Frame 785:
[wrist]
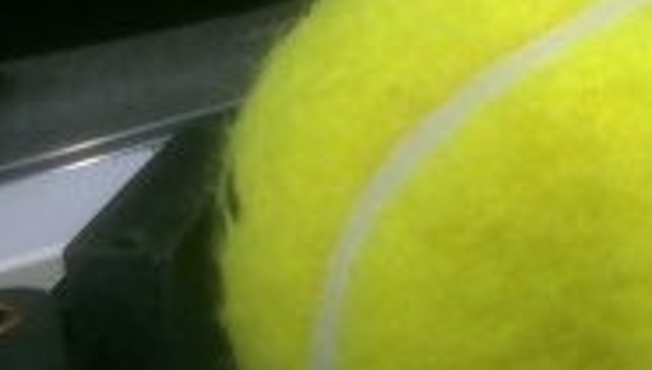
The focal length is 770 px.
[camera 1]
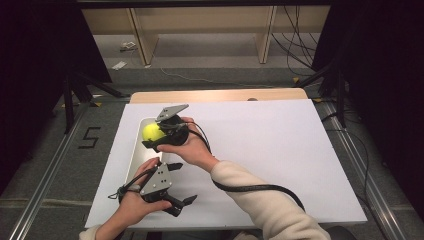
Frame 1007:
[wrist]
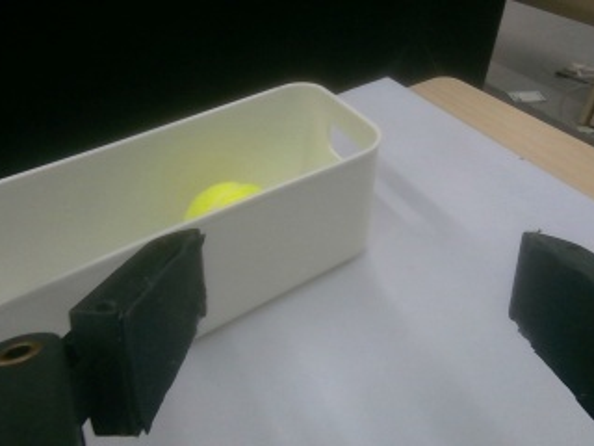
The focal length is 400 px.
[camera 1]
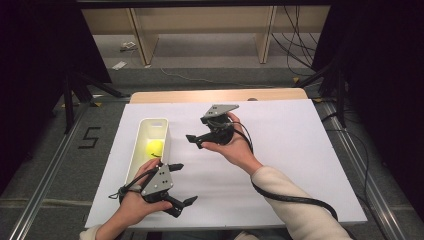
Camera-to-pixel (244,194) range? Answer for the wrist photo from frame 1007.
The distance between the lens and pixel (244,194) is 0.26 m.
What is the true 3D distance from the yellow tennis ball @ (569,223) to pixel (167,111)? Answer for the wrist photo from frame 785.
A string stretched from the yellow tennis ball @ (569,223) to pixel (167,111) would measure 1.29 m.
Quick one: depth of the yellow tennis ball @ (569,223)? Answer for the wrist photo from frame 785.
Along the camera's viewing axis, the yellow tennis ball @ (569,223) is 0.06 m out.
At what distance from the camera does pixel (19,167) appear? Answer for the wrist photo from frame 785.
Pixel (19,167) sits 1.29 m from the camera.
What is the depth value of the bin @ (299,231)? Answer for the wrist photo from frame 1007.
The z-distance from the camera to the bin @ (299,231) is 0.23 m.
